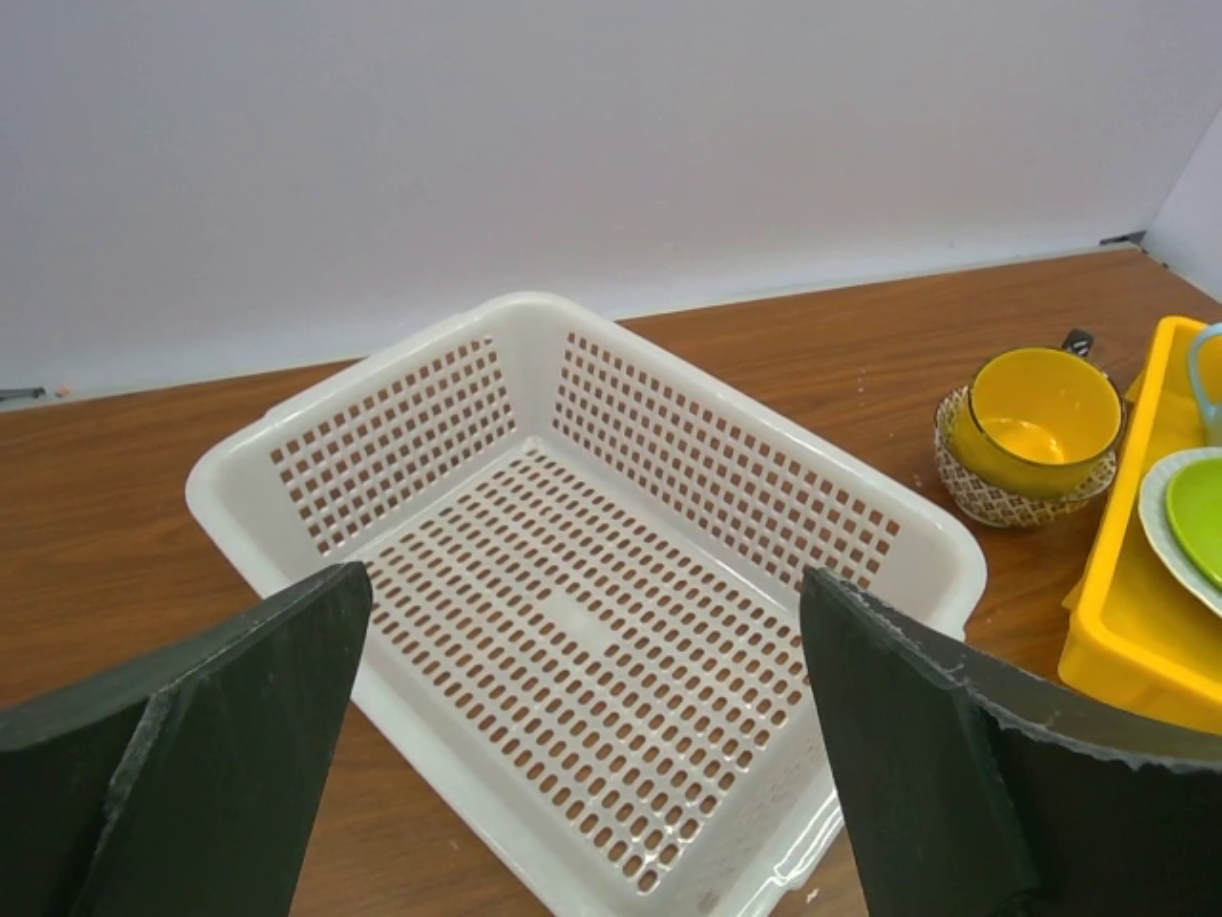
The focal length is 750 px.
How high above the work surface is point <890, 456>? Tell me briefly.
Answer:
Its height is 0.0 cm.
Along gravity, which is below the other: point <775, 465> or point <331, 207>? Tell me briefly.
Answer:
It's point <775, 465>.
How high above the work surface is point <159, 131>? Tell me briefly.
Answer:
Its height is 18.1 cm.
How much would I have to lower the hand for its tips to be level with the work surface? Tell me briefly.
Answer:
The tips are 26.4 cm up.
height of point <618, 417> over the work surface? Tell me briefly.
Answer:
It's 5.3 cm up.
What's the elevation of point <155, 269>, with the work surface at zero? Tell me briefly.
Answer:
Its height is 8.2 cm.
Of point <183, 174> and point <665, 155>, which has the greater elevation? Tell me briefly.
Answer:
It's point <183, 174>.
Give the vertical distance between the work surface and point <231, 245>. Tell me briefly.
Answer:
It's 9.4 cm up.
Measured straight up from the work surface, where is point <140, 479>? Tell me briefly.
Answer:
It's 0.0 cm up.
